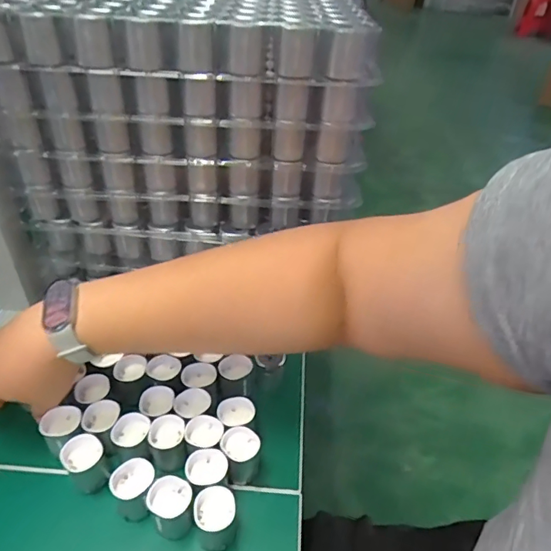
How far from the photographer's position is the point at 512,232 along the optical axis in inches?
7.85

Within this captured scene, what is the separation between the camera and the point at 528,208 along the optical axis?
7.66 inches

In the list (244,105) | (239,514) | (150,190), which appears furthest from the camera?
(150,190)

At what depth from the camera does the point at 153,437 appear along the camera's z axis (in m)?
0.377

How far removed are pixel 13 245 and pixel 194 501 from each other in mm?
307

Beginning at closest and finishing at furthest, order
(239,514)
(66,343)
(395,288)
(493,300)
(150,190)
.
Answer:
(493,300)
(395,288)
(66,343)
(239,514)
(150,190)

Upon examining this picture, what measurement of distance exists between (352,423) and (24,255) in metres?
1.003

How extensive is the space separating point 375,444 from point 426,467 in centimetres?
13.8

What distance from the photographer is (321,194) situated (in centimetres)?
44.7

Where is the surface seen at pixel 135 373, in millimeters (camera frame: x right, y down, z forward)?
(-123, 87, 414)

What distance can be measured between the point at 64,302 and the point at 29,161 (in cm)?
17.8

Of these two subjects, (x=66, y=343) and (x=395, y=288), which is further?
(x=66, y=343)

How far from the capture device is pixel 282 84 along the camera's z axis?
36.6cm

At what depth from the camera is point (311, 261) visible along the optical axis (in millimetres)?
322

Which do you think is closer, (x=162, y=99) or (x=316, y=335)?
(x=316, y=335)

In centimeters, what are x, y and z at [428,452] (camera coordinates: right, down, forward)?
(40.1, 46.4, 122.4)

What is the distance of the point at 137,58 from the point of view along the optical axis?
0.368 meters

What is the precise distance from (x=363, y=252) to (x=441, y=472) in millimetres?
1028

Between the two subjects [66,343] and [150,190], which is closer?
[66,343]

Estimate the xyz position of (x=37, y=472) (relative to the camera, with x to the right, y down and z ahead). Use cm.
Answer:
(-19.1, 15.8, 37.4)

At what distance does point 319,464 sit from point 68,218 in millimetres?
1029

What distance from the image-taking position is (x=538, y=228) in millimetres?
186

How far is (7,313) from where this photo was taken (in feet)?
1.682
